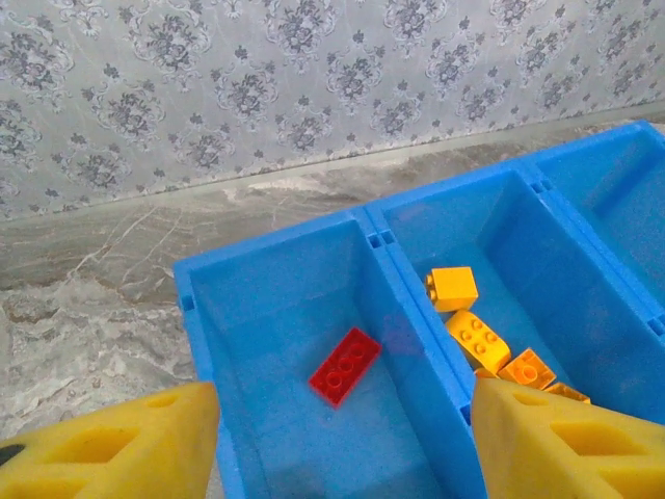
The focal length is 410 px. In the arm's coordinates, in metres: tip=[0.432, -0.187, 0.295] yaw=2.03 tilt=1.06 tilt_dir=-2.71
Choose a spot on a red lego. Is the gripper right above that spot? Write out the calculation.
Red lego: pixel (349, 361)
Where the gripper would land: (326, 494)
Gap right in the image ≈ 0.018 m
Gap up in the image ≈ 0.098 m
Image right, in the arm's axes = (cos(yaw), sin(yaw)) = (cos(2.03), sin(2.03)) = (-0.443, 0.896)
Image up, in the arm's axes = (-sin(yaw), cos(yaw)) = (-0.896, -0.443)
Move = gap right × image right + gap up × image up = 0.018 × (-0.443, 0.896) + 0.098 × (-0.896, -0.443) = (-0.096, -0.027) m
New position = tip + move = (0.432, -0.187) + (-0.096, -0.027) = (0.336, -0.214) m
Distance to move = √((-0.096)² + (-0.027)²) = 0.100 m
Lined up (within 0.02 m)? 0.100 ≥ 0.02, so no
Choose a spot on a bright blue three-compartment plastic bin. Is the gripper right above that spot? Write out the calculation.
Bright blue three-compartment plastic bin: pixel (557, 229)
Where the gripper would land: (326, 494)
Gap right in the image ≈ 0.184 m
Gap up in the image ≈ 0.180 m
Image right, in the arm's axes = (cos(yaw), sin(yaw)) = (cos(2.03), sin(2.03)) = (-0.443, 0.896)
Image up, in the arm's axes = (-sin(yaw), cos(yaw)) = (-0.896, -0.443)
Move = gap right × image right + gap up × image up = 0.184 × (-0.443, 0.896) + 0.180 × (-0.896, -0.443) = (-0.243, 0.085) m
New position = tip + move = (0.432, -0.187) + (-0.243, 0.085) = (0.189, -0.102) m
Distance to move = √((-0.243)² + 0.085²) = 0.257 m
Lined up (within 0.02 m)? 0.257 ≥ 0.02, so no
